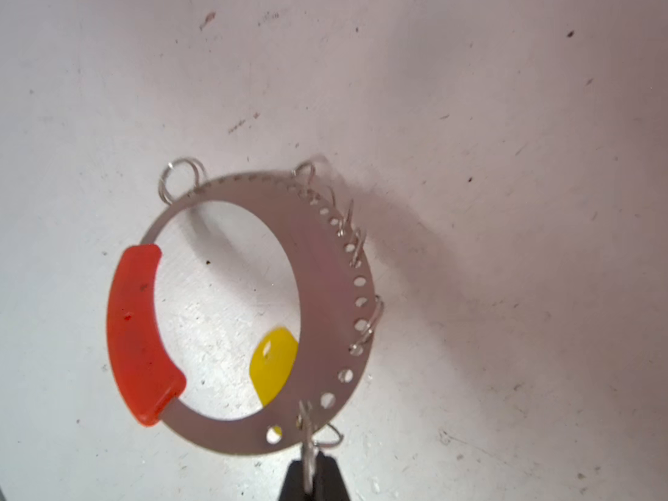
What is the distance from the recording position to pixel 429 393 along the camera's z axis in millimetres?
180

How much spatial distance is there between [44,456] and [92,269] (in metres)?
0.095

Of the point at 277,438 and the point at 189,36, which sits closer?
the point at 277,438

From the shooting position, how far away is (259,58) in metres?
0.202

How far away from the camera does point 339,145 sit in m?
0.193

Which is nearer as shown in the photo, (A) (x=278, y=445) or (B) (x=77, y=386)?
(A) (x=278, y=445)

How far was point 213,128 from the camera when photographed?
20.3 centimetres

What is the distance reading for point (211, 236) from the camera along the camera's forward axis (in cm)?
20.0

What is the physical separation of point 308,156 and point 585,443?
0.530 feet

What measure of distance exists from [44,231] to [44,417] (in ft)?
0.305

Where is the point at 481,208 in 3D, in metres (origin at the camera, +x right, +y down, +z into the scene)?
(0.063, -0.017, 0.183)

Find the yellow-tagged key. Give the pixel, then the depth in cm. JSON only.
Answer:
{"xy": [273, 364], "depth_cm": 18.7}

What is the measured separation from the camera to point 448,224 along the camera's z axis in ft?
0.604

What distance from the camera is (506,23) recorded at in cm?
18.7

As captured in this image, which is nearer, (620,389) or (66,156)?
(620,389)

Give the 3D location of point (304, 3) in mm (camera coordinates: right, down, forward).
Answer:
(-15, -114, 201)

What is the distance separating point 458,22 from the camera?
0.621 feet

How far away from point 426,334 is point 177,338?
119 millimetres
